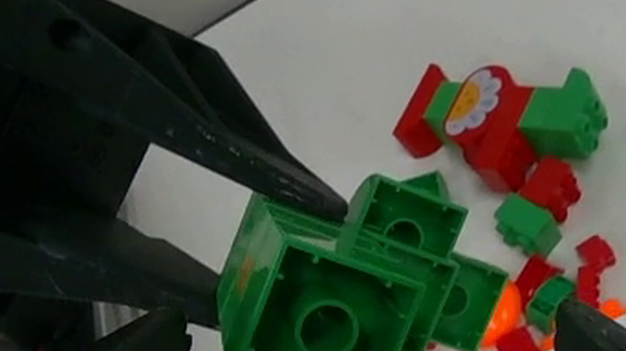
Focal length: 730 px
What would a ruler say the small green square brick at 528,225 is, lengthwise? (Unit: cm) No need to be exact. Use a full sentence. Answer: The estimate for the length of the small green square brick at 528,225 is 4 centimeters.
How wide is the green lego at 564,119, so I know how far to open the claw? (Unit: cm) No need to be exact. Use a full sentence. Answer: The real width of the green lego at 564,119 is roughly 5 centimeters.
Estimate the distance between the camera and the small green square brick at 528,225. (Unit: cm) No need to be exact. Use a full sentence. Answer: The small green square brick at 528,225 sits 43 centimeters from the camera.
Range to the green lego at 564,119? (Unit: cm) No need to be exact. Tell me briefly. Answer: The depth of the green lego at 564,119 is 43 centimeters.
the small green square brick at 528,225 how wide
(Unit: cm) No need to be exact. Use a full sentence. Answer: The small green square brick at 528,225 has a width of 3 centimeters.
